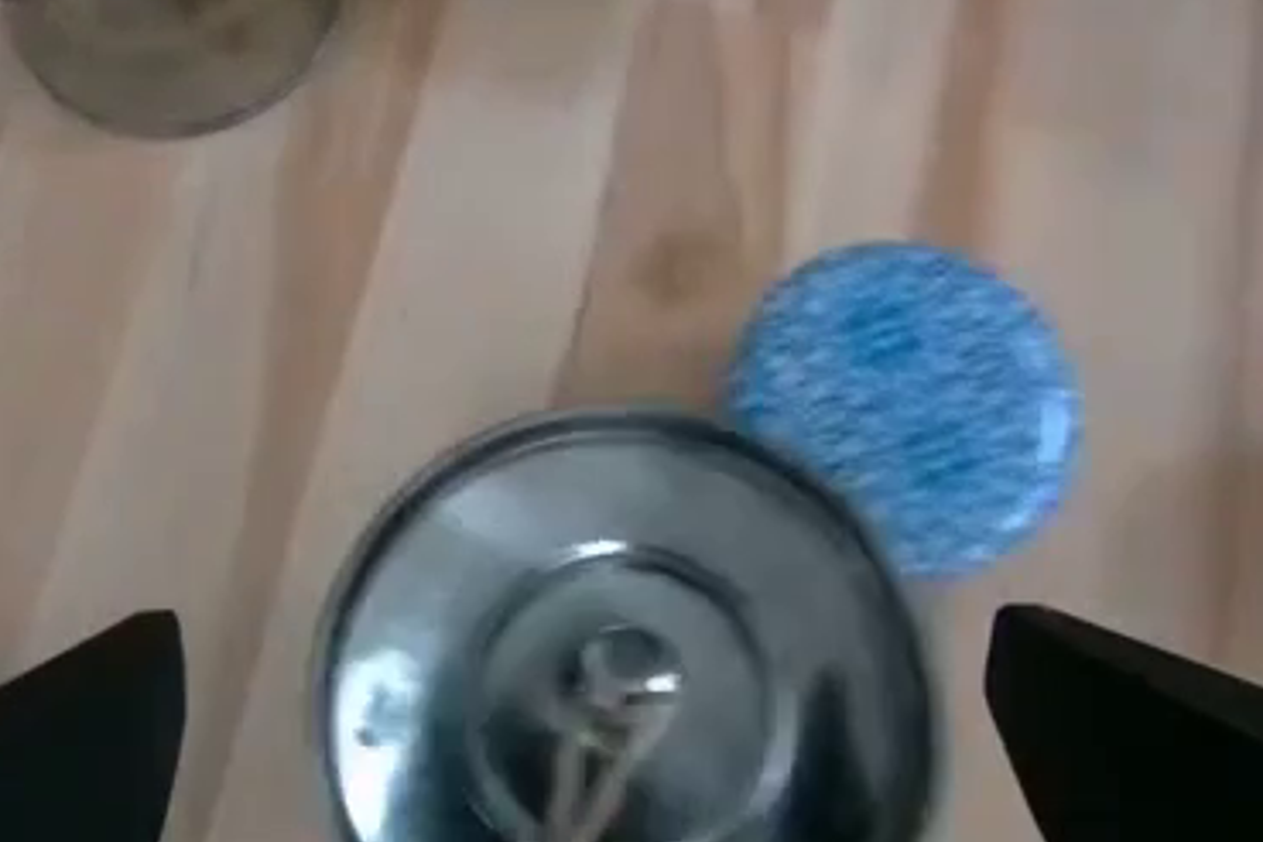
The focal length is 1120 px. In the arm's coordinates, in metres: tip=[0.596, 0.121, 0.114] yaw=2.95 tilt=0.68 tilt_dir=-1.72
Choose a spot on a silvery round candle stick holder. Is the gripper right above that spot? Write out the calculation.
Silvery round candle stick holder: at (628, 768)
Where the gripper would land: (608, 703)
Error right in the picture ≈ 0.003 m
Error up in the picture ≈ -0.008 m
Picture right, in the arm's axes = (cos(yaw), sin(yaw)) = (cos(2.95), sin(2.95)) = (-0.982, 0.190)
Picture up, in the arm's axes = (-sin(yaw), cos(yaw)) = (-0.190, -0.982)
Move = error right * picture right + error up * picture up = 0.003 * (-0.982, 0.190) + (-0.008) * (-0.190, -0.982) = (-0.001, 0.008) m
Target = tip + move = (0.596, 0.121) + (-0.001, 0.008) = (0.595, 0.129) m
Length of the move = sqrt((-0.001)^2 + 0.008^2) = 0.008 m
Lined up (within 0.02 m)? 0.008 < 0.02, so yes
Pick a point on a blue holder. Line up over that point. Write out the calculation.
Blue holder: at (898, 385)
Where the gripper would land: (608, 703)
Error right in the picture ≈ 0.053 m
Error up in the picture ≈ 0.059 m
Picture right, in the arm's axes = (cos(yaw), sin(yaw)) = (cos(2.95), sin(2.95)) = (-0.982, 0.190)
Picture up, in the arm's axes = (-sin(yaw), cos(yaw)) = (-0.190, -0.982)
Move = error right * picture right + error up * picture up = 0.053 * (-0.982, 0.190) + 0.059 * (-0.190, -0.982) = (-0.063, -0.048) m
Target = tip + move = (0.596, 0.121) + (-0.063, -0.048) = (0.533, 0.073) m
Length of the move = sqrt((-0.063)^2 + (-0.048)^2) = 0.079 m
Lined up before moving (within 0.02 m)? 0.079 >= 0.02, so no
